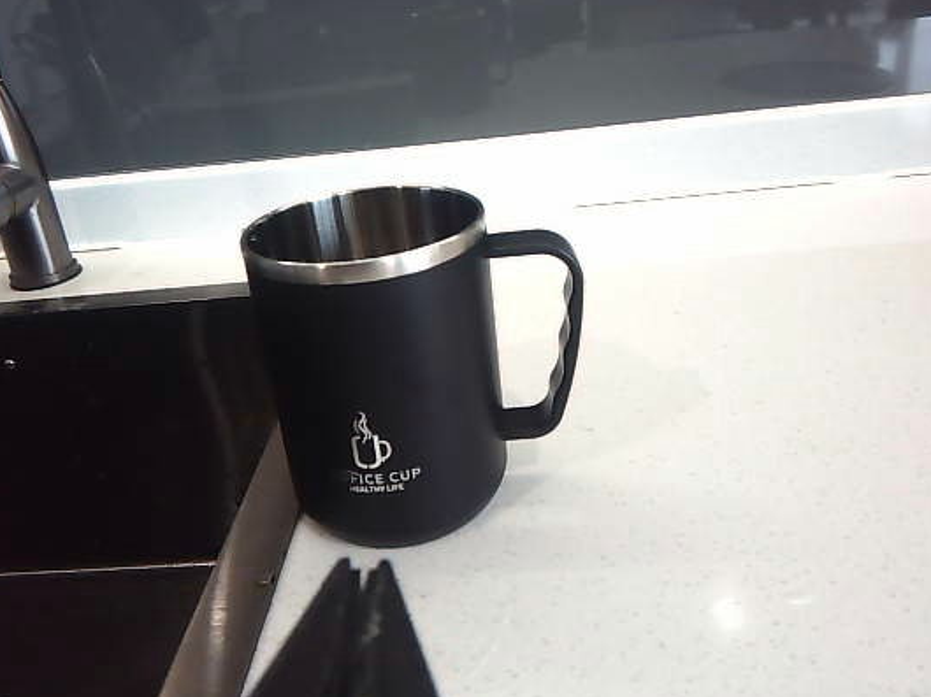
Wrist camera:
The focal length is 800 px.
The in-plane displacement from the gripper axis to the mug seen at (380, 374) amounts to 1 inch to the left and 3 inches down.
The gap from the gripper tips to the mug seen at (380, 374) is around 6 inches.
